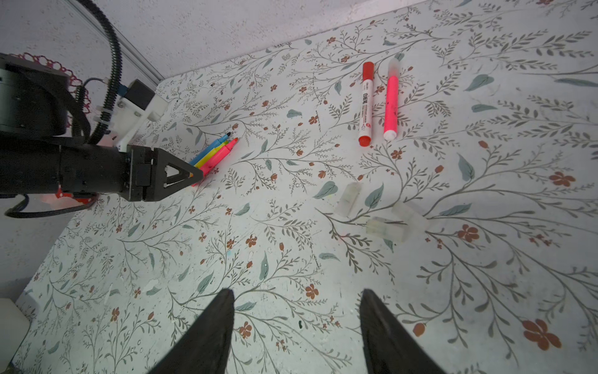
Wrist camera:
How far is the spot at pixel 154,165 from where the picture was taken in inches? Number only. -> 10.9
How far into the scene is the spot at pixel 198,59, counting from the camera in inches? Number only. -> 25.5
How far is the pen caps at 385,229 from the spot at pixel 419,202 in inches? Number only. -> 1.9
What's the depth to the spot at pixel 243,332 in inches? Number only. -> 9.4
